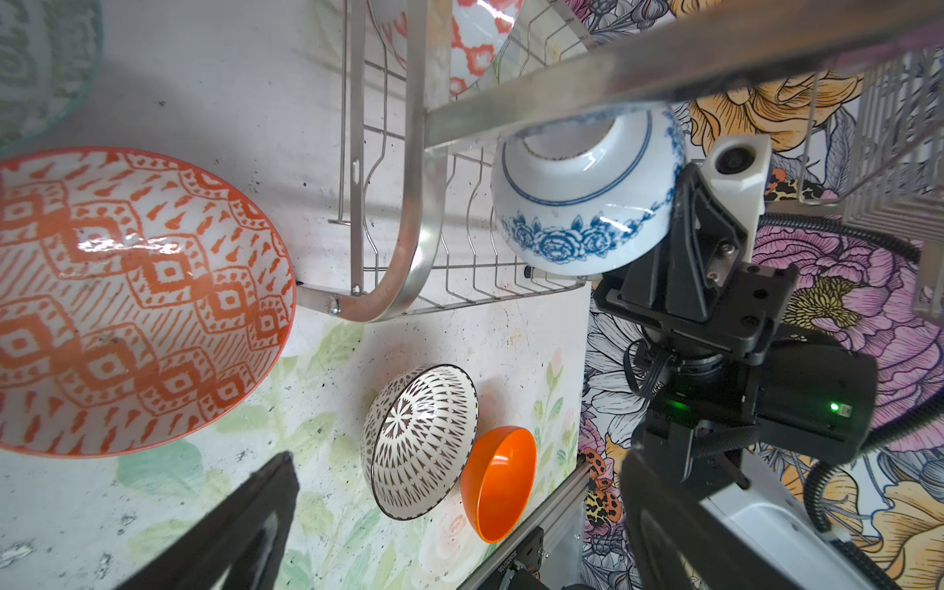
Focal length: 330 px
Is the end effector offset to the right relative to the blue bowl at [572, 204]?
A. Yes
B. No
Answer: B.
to avoid bumping into the rack at [408, 168], should the gripper go left or right?
A. right
B. left
Answer: A.
Will moving the gripper forward by 1.1 inches overshoot the rack at [408, 168] at the fingertips?
A. Yes
B. No
Answer: B.
